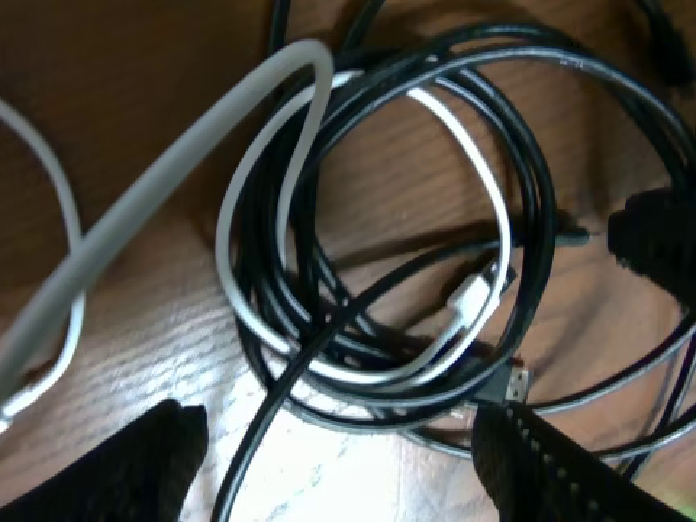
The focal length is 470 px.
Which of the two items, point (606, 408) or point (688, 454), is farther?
point (688, 454)

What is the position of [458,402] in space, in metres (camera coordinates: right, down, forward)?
(0.037, 0.047, 0.157)

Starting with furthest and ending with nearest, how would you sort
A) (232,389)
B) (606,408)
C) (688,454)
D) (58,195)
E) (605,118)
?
(688,454) > (606,408) > (605,118) > (232,389) > (58,195)

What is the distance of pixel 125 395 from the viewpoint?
0.135 m

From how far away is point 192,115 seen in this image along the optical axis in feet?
0.418

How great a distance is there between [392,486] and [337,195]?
0.351 ft

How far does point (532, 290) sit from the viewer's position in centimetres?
15.6

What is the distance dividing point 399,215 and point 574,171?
2.80 inches

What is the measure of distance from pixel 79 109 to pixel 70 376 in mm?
72

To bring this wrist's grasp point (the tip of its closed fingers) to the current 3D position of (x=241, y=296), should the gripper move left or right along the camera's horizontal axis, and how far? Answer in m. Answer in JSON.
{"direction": "left", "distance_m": 0.028}

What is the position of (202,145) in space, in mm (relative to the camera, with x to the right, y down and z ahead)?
(-40, -31, 128)

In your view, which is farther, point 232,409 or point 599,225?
point 599,225

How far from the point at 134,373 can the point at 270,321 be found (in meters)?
0.042

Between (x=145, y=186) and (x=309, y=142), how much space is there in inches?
1.79

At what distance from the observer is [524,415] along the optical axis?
0.279ft

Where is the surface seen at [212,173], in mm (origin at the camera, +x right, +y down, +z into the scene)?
(-38, -25, 132)

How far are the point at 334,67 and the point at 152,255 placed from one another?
0.072 metres

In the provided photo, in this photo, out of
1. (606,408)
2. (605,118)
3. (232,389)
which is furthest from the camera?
(606,408)

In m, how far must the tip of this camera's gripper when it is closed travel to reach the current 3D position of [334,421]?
0.056

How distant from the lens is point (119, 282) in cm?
12.9

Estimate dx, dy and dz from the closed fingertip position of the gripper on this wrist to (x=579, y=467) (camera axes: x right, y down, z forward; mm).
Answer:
(35, -4, -28)

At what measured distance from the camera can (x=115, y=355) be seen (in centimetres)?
13.2

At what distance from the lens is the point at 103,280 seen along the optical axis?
0.128m

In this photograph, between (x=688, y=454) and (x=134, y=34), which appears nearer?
(x=134, y=34)

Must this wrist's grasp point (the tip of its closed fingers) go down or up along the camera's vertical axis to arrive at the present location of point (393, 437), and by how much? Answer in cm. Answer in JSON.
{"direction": "down", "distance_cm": 2.8}

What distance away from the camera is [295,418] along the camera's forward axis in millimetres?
153

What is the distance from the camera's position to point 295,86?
4.97 inches
